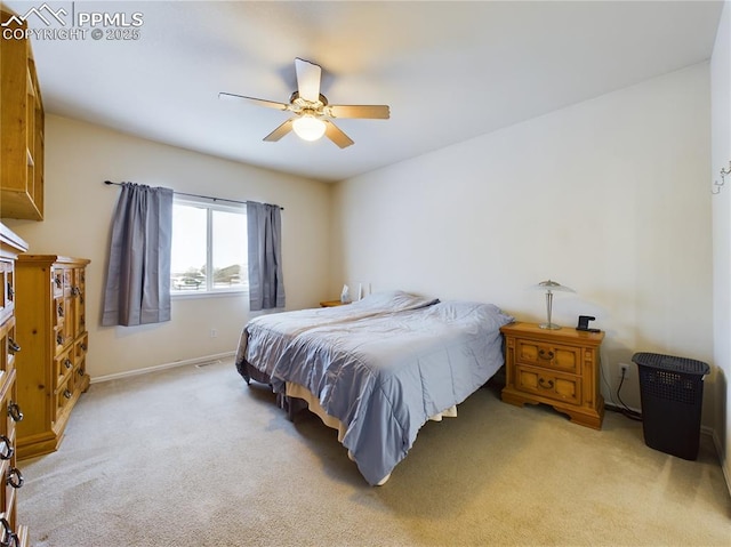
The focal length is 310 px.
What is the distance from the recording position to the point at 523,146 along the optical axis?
3043 mm

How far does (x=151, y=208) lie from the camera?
11.2 feet

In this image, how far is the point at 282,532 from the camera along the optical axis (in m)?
1.39

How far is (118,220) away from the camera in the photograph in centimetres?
325

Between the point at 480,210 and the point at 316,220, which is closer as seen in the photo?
the point at 480,210

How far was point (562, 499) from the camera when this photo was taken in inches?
61.9

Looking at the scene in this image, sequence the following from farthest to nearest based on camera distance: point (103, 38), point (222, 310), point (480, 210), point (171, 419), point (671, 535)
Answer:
point (222, 310), point (480, 210), point (171, 419), point (103, 38), point (671, 535)

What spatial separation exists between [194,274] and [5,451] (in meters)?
3.29

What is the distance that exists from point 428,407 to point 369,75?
234cm

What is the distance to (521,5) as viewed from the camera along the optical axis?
1.70 meters

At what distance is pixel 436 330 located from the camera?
2393 mm

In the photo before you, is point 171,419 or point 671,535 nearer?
point 671,535

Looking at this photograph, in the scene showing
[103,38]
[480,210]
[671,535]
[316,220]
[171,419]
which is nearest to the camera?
[671,535]

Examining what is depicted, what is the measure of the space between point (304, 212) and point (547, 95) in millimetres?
3439

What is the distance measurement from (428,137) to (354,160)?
109 centimetres

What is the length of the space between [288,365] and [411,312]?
149 centimetres

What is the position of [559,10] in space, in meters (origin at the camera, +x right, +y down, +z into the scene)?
(1.09, -1.48, 1.74)

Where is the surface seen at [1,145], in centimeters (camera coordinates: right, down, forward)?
(-213, -75, 181)

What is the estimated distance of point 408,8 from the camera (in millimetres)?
1721

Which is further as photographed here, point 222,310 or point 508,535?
point 222,310

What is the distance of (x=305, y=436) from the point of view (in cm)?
216

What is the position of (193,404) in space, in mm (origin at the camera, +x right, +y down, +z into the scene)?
(-1474, 1126, 2652)

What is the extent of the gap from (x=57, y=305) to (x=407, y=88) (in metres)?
3.05
